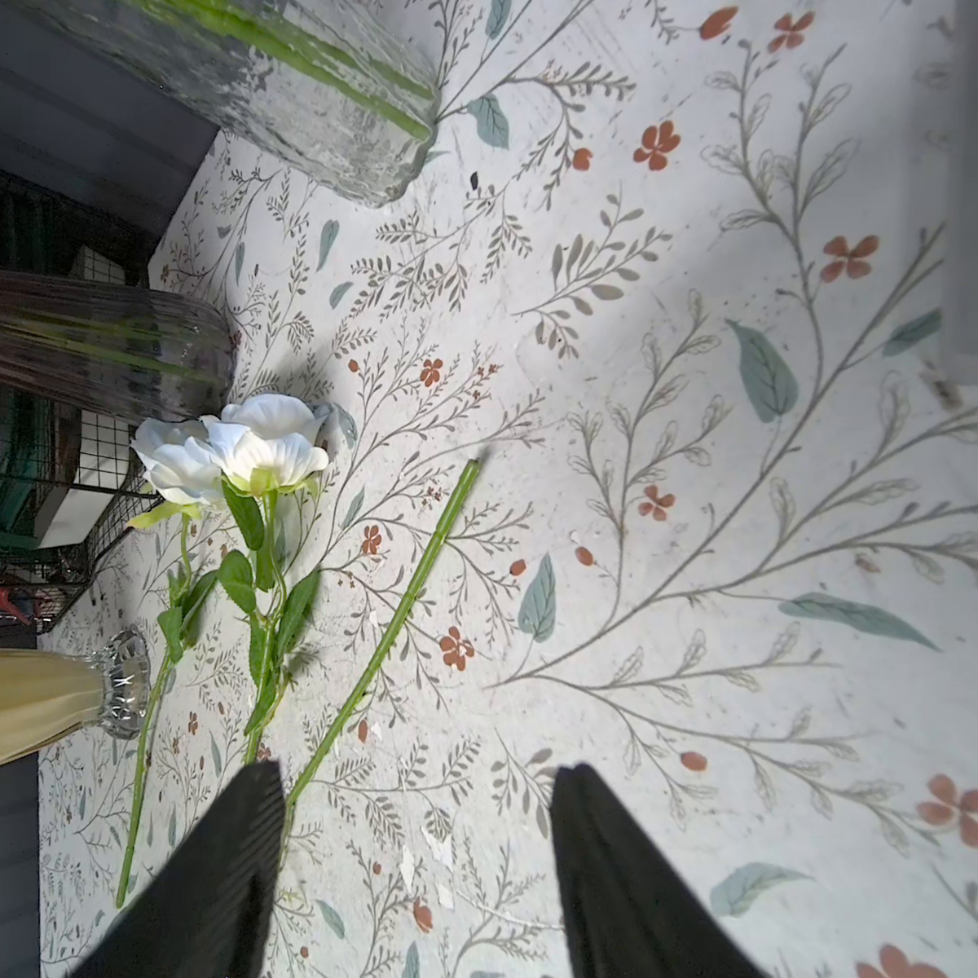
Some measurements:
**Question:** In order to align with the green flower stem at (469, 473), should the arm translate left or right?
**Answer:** The green flower stem at (469, 473)? right.

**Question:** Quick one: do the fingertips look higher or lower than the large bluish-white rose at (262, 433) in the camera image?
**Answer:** The fingertips are lower in the camera image.

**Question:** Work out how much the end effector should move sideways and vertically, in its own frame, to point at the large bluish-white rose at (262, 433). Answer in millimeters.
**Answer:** It's 91 mm left and 28 mm down in the gripper's frame.

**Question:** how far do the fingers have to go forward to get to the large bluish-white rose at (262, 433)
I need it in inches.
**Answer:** 8.8 in ahead.

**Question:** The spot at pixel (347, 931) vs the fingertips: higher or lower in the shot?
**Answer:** In the shot, the spot at pixel (347, 931) appears lower than the fingertips.

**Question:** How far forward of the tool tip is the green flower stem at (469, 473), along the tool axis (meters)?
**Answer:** Still 0.158 m.

